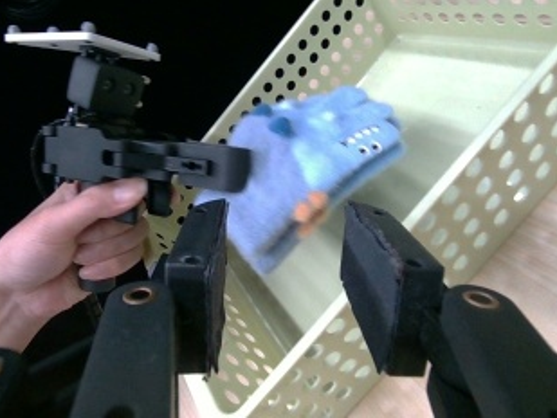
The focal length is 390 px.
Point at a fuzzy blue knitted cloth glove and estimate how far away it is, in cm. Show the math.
Position in the image: (321, 141)
Edges: (253, 111), (336, 204)
Apparent size = √((336 - 253)² + (204 - 111)²) = 125 px
Real size ≈ 6.9 cm
Distance = focal length × real size / apparent size = 390 × 6.9 / 125 = 21.5 cm
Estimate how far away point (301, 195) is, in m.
0.198
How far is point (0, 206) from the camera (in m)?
0.803
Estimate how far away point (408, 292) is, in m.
0.070
